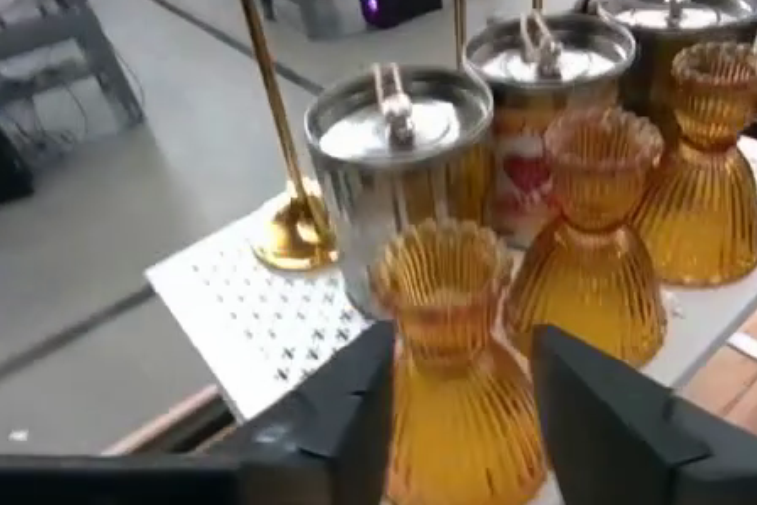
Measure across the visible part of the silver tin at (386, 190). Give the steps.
Actual span ≈ 6.7 cm
Edges: (327, 205), (491, 164)
Apparent span = √((491 - 327)² + (205 - 164)²) = 169 px
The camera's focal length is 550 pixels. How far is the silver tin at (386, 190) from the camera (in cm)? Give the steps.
Distance = focal length × actual span / apparent span = 550 × 6.7 / 169 = 21.8 cm
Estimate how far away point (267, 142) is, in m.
2.39
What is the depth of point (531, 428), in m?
0.18
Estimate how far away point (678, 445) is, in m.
0.06
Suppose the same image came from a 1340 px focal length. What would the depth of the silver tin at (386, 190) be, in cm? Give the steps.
Distance = focal length × actual span / apparent span = 1340 × 6.7 / 169 = 53.1 cm
